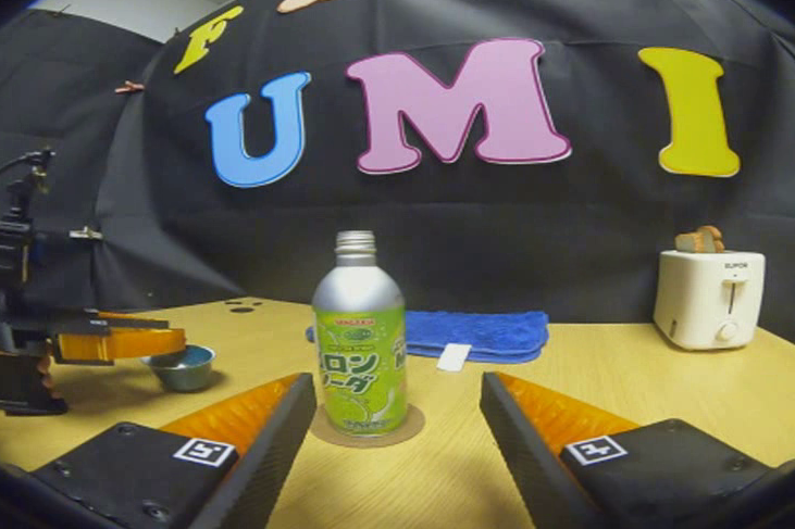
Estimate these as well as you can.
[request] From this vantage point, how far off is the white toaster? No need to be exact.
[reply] 308 millimeters
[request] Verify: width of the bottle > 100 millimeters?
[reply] nope
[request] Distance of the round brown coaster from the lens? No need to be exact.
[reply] 266 millimeters
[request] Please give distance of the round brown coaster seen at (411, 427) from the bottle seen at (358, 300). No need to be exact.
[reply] 145 millimeters
